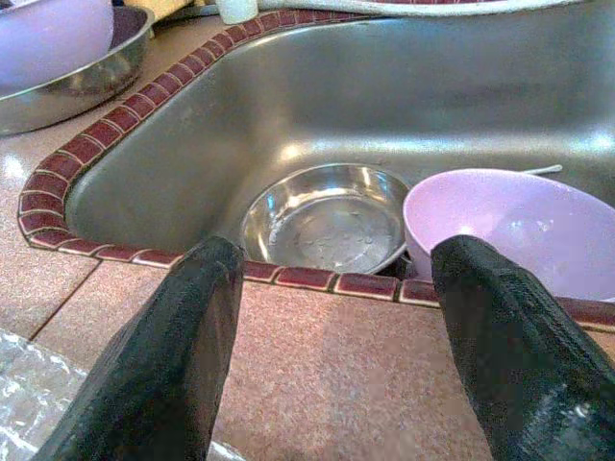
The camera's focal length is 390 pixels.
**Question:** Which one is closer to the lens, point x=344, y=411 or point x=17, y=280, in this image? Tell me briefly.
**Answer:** That would be point x=344, y=411.

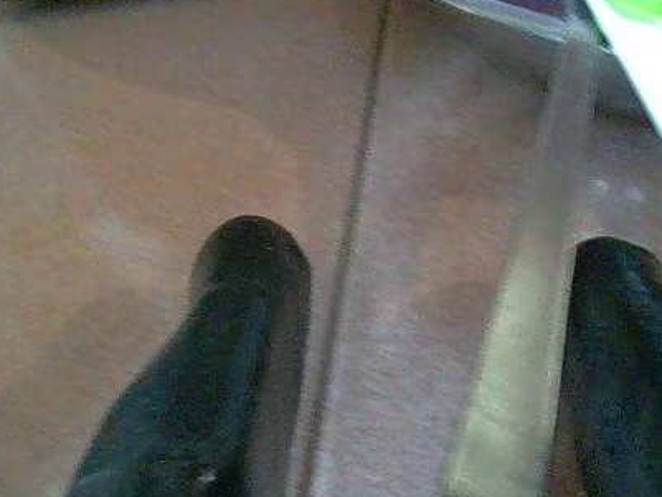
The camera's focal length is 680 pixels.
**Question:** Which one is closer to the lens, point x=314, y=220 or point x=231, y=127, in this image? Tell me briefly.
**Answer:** That would be point x=314, y=220.

